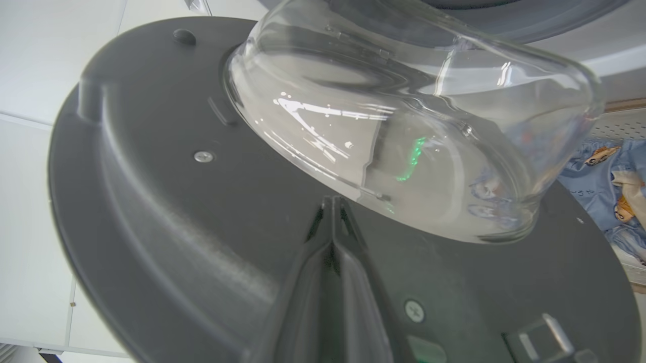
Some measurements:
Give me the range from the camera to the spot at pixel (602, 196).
35.2cm.
